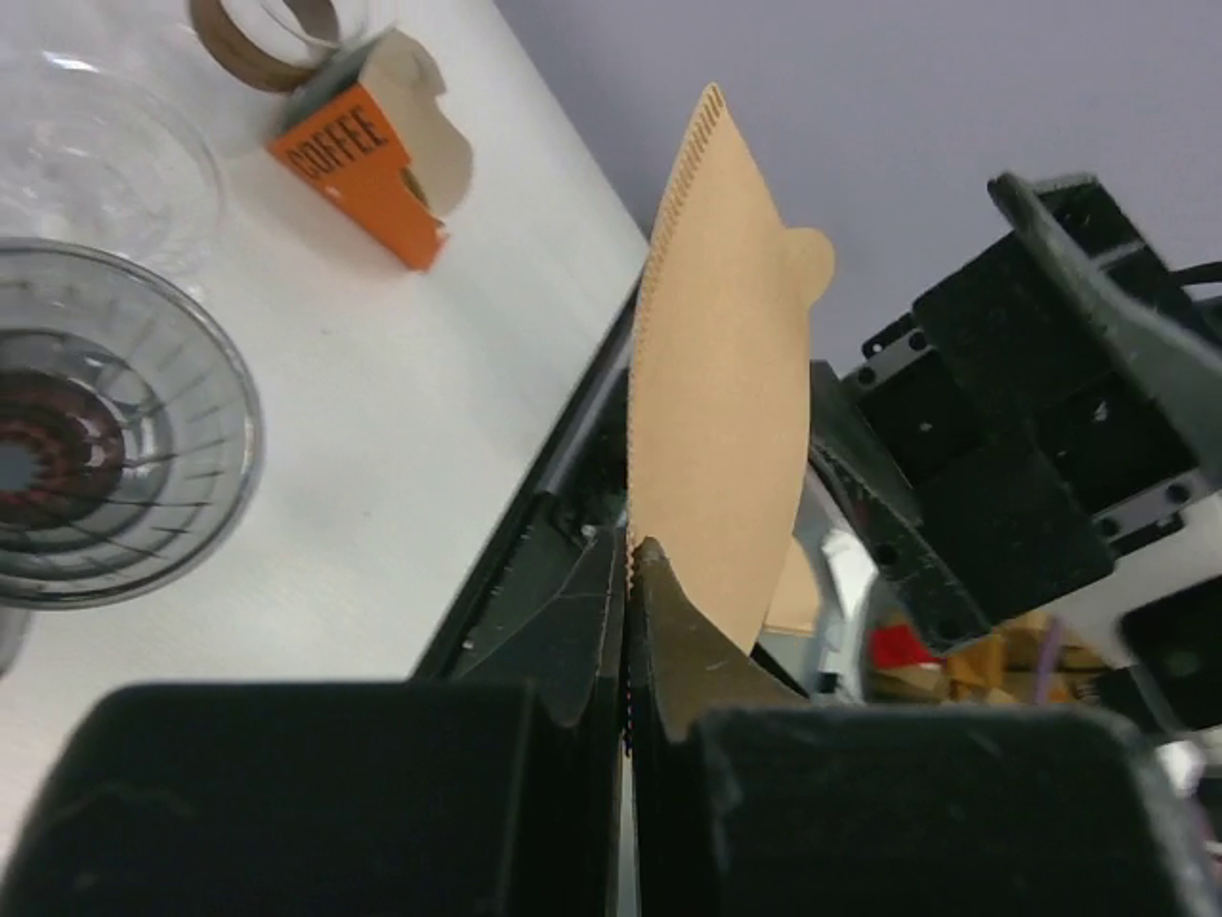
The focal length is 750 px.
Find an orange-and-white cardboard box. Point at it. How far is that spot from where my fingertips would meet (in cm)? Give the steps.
Where the fingertips would meet: at (625, 556), depth: about 14.9 cm
Orange-and-white cardboard box: at (367, 138), depth: about 44.0 cm
Ahead = object depth - fingertip depth = 44.0 - 14.9 = 29.1 cm
Right of the fingertips: about -15.1 cm
Down from the fingertips: about -21.0 cm
Straight-line distance = sqrt(ahead^2 + right^2 + down^2) = sqrt(29.1^2 + (-15.1)^2 + (-21.0)^2) = 38.9 cm
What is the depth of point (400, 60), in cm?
43.3
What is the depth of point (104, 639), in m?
0.38
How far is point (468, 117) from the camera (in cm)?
63.5
